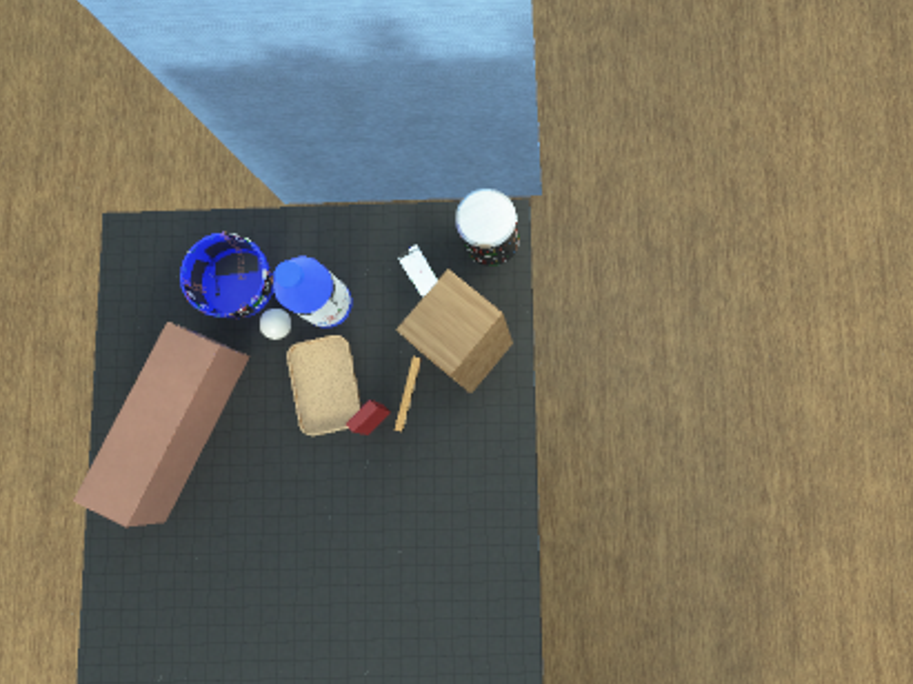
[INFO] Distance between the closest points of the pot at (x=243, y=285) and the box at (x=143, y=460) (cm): 3
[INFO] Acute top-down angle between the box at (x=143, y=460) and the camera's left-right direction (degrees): 65
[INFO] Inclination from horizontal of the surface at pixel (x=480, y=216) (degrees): 0
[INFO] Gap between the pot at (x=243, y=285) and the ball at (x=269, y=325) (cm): 1
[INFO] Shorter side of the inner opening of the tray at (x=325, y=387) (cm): 8
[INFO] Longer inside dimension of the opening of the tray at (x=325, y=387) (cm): 12
